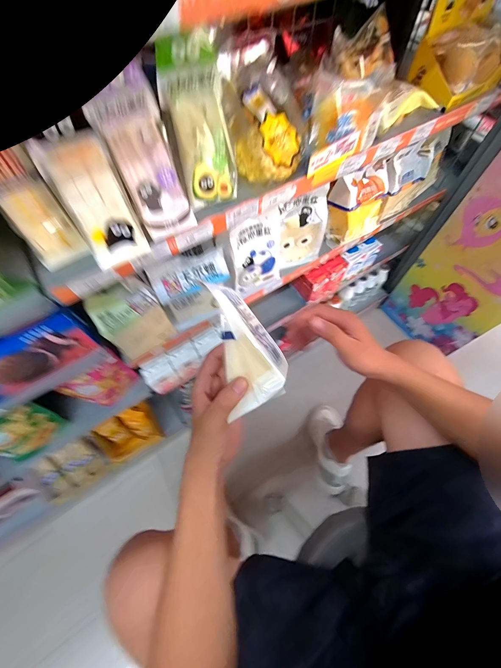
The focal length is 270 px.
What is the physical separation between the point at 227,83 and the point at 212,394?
1.322ft

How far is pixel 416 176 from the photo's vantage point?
0.641 meters

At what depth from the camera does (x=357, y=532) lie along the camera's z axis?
1.662 feet

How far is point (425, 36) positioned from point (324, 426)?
994 mm

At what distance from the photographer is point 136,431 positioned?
768 millimetres

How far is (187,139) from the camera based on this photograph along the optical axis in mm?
337

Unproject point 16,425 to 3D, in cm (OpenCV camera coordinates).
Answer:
(-44.5, 17.4, 51.4)

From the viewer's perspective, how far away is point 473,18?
51.5 centimetres

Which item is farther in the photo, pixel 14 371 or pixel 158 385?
pixel 158 385

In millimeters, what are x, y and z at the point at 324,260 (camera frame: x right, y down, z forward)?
(173, -174, 635)

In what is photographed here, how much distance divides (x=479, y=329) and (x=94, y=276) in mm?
1078

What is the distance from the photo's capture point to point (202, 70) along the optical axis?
29.8 cm

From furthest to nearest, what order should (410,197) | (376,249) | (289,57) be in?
(376,249), (410,197), (289,57)

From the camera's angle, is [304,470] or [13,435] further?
[304,470]

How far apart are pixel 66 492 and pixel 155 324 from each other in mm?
624

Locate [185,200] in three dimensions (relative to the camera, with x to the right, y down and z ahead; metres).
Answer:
(-0.082, -0.168, 0.340)

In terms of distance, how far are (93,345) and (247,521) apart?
0.770m

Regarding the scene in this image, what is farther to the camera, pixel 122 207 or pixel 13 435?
pixel 13 435

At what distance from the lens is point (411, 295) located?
102.5 cm

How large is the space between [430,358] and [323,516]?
0.587 meters

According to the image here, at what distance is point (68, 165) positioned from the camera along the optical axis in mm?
290

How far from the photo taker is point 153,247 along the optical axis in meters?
0.347

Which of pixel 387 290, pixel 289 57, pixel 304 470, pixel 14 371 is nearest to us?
pixel 14 371
